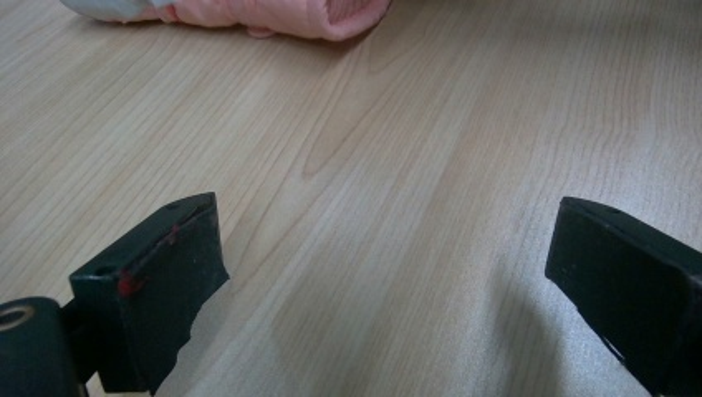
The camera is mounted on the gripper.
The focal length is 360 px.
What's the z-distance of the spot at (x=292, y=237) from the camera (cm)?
12.7 cm.
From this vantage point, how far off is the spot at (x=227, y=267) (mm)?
125 mm.
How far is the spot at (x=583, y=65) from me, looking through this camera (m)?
0.147 m.
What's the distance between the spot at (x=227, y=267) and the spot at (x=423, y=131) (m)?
0.089 m.
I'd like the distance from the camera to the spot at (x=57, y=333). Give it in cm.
5.6 cm.
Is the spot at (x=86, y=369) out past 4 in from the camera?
No.
